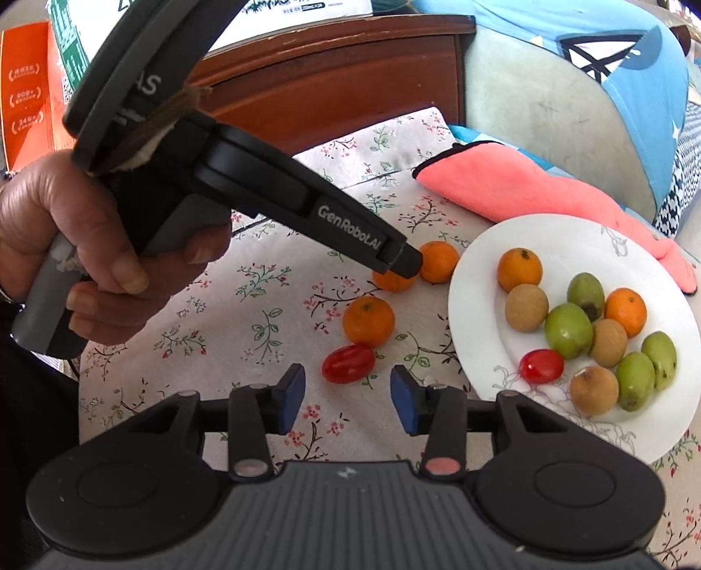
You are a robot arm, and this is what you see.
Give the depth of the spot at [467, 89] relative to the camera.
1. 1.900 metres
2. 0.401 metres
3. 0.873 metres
2.
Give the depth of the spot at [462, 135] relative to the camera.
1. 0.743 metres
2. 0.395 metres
2.
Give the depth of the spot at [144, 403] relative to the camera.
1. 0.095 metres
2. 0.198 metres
2.
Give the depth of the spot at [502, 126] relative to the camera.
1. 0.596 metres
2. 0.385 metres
2.
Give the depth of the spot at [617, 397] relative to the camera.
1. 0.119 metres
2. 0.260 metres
1.
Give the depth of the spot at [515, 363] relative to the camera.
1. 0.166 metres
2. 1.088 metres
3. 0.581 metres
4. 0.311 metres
1.
